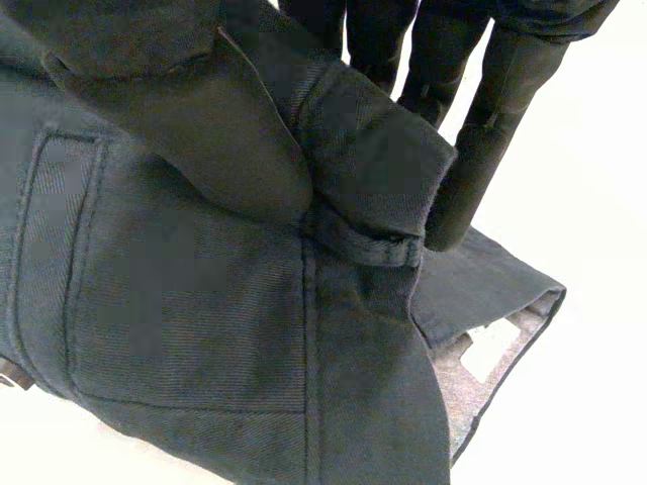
The estimated depth of the spot at pixel column 617, row 335 from the camera is 32.6 cm.
The range from the camera to the spot at pixel column 606, row 333 is 32.2 cm.
Of the spot at pixel column 564, row 332 and the spot at pixel column 536, row 235, the camera is farther from the spot at pixel column 536, row 235.
Along the camera's viewing axis, the spot at pixel column 476, row 394 is 21.5 cm out.
The depth of the spot at pixel column 613, row 439 exceeds that of the spot at pixel column 485, row 466 by 5.0 cm.
